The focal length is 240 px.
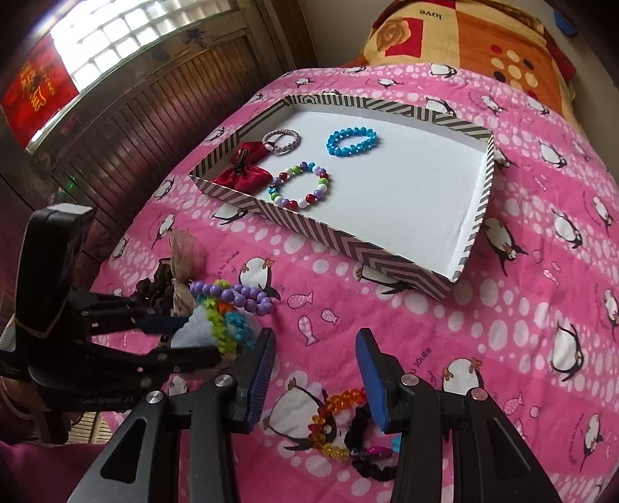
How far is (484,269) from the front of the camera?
162 millimetres

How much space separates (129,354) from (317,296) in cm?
14.4

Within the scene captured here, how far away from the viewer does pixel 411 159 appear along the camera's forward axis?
0.760 ft

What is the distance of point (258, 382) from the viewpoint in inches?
3.23

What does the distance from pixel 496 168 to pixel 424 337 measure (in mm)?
230

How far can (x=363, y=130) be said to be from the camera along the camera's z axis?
26.5cm

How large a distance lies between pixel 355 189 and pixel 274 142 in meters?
0.169

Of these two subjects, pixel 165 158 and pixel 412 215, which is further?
pixel 165 158

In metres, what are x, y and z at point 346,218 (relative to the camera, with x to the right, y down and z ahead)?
(0.032, -0.051, 0.215)

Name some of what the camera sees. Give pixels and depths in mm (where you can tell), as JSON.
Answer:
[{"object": "blue bracelet", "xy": [350, 141]}, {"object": "orange patterned pillow", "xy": [476, 43]}, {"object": "black scrunchie", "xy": [359, 433], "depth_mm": 129}, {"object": "multicolour bead bracelet", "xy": [301, 185]}, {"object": "orange bead bracelet", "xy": [332, 422]}, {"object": "silver bracelet", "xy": [281, 140]}]

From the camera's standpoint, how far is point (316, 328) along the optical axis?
0.581 feet

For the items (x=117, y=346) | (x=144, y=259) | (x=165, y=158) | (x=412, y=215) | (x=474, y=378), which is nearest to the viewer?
(x=474, y=378)

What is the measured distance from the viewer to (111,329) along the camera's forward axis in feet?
0.435

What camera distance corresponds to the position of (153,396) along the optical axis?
0.062 m

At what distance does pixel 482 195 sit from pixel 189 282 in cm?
29.4

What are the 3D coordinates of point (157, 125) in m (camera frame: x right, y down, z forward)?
(-0.357, -0.345, 0.385)

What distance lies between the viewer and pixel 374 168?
0.775 ft

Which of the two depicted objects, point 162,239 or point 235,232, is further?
point 162,239
